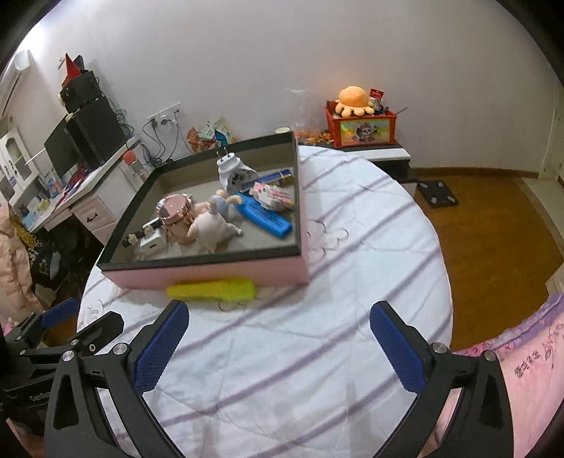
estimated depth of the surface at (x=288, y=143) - 33 centimetres
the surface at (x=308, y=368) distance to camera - 16 centimetres
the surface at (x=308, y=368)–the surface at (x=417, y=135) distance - 146 centimetres
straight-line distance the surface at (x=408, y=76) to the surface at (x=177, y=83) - 128 centimetres
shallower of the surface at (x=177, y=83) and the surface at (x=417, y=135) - the surface at (x=177, y=83)
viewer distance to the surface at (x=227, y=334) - 20 centimetres
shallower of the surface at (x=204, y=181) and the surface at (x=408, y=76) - the surface at (x=204, y=181)
